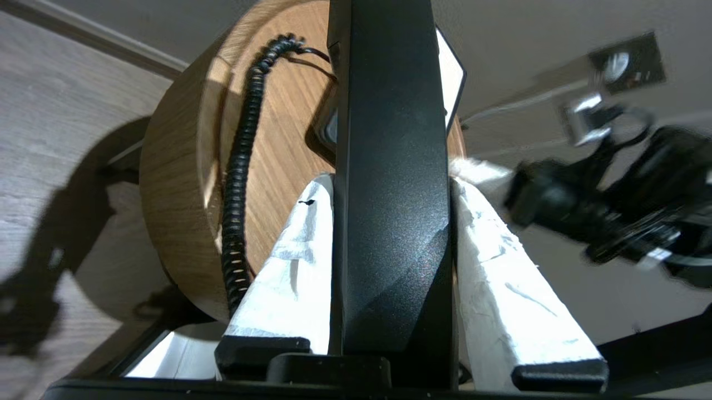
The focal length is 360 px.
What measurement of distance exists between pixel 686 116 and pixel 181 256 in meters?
1.056

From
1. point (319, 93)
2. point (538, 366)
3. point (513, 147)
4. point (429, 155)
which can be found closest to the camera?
point (538, 366)

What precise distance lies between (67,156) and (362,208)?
0.797 metres

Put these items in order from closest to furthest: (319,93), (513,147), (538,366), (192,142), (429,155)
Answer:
(538,366)
(429,155)
(192,142)
(319,93)
(513,147)

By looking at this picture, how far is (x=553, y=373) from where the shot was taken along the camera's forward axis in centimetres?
5.8

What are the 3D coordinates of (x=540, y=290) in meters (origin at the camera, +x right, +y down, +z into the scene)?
(0.036, 0.017, 0.071)

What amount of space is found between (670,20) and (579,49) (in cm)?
12.5

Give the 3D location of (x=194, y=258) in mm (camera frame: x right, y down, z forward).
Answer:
(-136, 45, 302)

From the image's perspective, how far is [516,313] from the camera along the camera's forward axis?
67 millimetres

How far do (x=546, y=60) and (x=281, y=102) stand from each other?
57.7 cm

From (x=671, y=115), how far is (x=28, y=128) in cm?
131.8

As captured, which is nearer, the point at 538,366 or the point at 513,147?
the point at 538,366

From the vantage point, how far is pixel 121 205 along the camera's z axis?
2.403 ft

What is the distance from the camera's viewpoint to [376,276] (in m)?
0.092

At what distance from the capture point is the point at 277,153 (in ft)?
1.077

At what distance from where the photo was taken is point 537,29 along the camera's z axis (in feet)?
1.962

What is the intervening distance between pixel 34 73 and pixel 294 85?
0.609 metres

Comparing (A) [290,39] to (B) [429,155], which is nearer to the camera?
(B) [429,155]

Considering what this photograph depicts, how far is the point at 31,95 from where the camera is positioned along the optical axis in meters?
0.637

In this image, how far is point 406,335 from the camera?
8.9cm

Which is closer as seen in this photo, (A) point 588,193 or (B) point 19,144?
(A) point 588,193

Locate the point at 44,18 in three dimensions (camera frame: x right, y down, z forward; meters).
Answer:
(-0.562, -0.334, 0.645)

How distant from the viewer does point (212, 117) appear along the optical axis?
28.3cm
